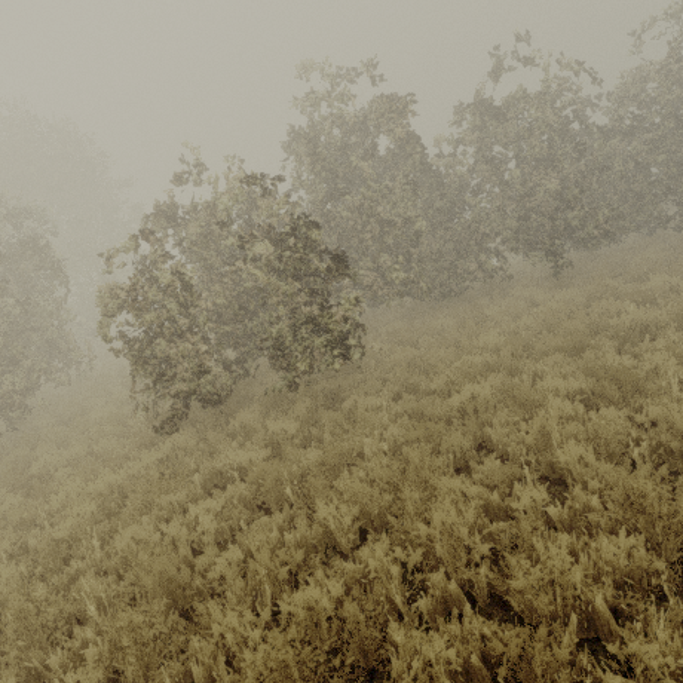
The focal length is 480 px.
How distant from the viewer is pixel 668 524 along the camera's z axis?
4.32 metres

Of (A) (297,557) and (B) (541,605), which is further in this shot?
(A) (297,557)

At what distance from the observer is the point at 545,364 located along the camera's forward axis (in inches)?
336

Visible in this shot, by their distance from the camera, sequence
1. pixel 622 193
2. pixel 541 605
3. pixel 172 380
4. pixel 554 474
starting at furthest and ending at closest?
1. pixel 622 193
2. pixel 172 380
3. pixel 554 474
4. pixel 541 605

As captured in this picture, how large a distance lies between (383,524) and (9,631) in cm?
371

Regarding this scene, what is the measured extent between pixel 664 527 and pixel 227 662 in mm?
3796

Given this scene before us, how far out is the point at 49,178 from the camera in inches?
945

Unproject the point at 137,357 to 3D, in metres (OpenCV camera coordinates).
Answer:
(-3.99, 0.29, 8.89)

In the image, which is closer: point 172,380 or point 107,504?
point 107,504

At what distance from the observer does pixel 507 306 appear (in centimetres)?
1223

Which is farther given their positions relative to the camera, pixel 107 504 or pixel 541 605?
pixel 107 504

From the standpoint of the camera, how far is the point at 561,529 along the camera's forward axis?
4818 mm

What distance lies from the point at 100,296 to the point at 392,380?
18.9ft

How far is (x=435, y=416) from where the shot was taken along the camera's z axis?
747 centimetres

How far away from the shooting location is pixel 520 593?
401 cm

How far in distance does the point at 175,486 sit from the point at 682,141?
17.2 metres

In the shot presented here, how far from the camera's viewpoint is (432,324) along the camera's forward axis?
1236cm

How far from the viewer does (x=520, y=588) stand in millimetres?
3889

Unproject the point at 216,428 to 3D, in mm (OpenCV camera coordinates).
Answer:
(-2403, 1623, 8902)

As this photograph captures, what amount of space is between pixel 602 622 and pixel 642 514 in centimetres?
111

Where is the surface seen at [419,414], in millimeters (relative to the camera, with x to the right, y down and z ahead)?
(1213, 1156, 7943)

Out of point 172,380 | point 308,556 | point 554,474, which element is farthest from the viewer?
point 172,380

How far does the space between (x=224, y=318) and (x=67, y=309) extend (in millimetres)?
7210
